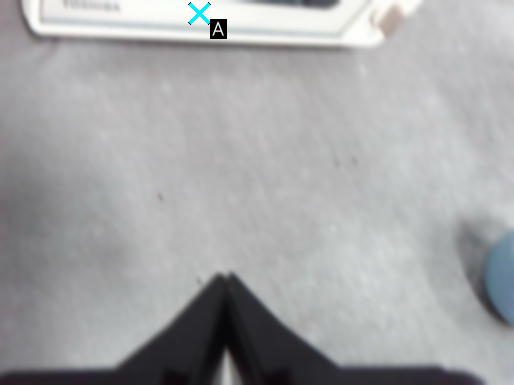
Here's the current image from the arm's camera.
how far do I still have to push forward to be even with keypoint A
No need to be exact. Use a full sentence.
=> Along the tool axis, keypoint A sits beyond the tool tip by 26 cm.
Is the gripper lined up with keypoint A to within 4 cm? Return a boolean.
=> False
